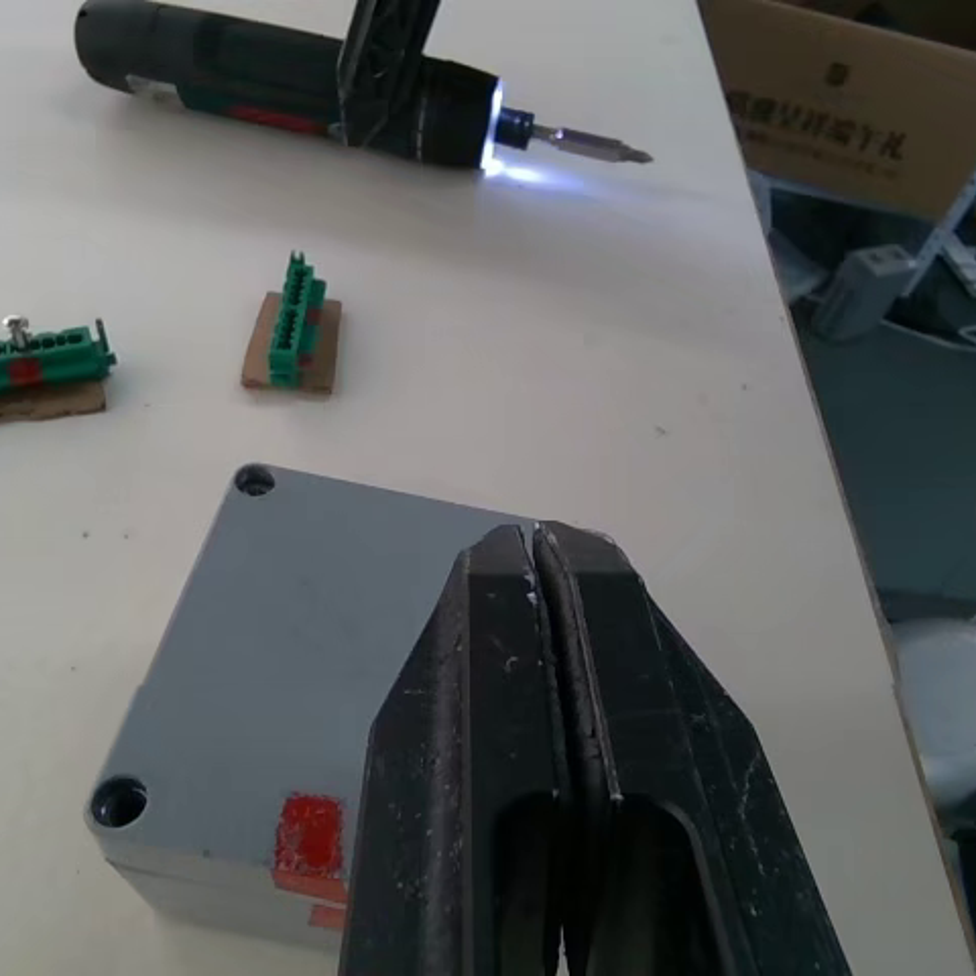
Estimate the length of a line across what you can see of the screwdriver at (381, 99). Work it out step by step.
Real size: about 24.9 cm
Endpoints: (77, 34), (651, 158)
Size in the image = sqrt((651 - 77)^2 + (158 - 34)^2) = 587 px
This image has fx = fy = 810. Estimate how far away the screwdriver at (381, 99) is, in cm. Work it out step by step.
Depth = focal length * real size / size in the image = 810 * 24.9 / 587 = 34.4 cm
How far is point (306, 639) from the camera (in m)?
0.14
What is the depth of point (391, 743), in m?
0.06
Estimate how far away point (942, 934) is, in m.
0.18
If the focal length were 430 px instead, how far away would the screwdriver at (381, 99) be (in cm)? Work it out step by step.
Depth = focal length * real size / size in the image = 430 * 24.9 / 587 = 18.2 cm
